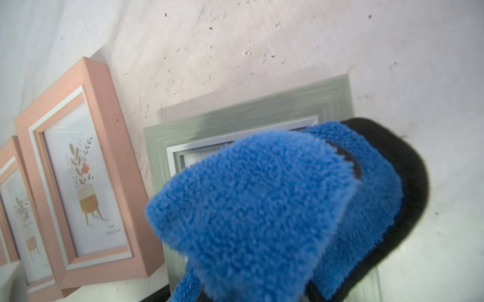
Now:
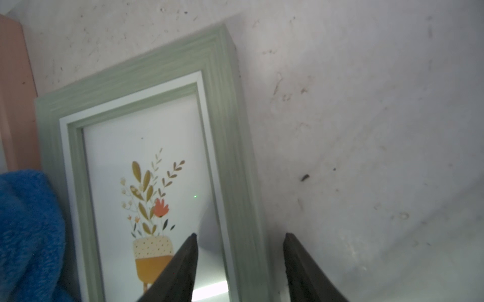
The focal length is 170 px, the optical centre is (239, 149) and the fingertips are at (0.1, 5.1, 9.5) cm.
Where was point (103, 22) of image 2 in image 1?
[188, 63]
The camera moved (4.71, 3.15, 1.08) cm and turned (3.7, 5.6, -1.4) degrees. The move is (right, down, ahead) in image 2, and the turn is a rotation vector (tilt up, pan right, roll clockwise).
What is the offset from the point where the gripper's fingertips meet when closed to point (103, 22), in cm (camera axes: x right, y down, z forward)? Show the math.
Match in image 1: (188, 63)
Lens distortion: small
Without the rotation = (188, 63) rotated by (-3.7, -5.6, 1.4) degrees = (173, 72)
Shift in x = 173 - 103 = 70 px
Pixels from centre = 173 - 239 = -66 px
Depth = (focal length * move right - pixels from centre * move ahead) / shift = (170 * 4.71 - (-66) * 1.08) / 70 = (800.7 - (-71.28)) / 70 = 871.98 / 70 = 12.5 cm
Right of the camera: about -10.0 cm
Down from the camera: about -8.7 cm
Offset = (right, down, depth) - fingertips = (-10.0, -8.7, 12.5) - (0.1, 5.1, 9.5) = (-10.1, -13.8, 3.0) cm
If I closed now, would that point be between the fingertips? no
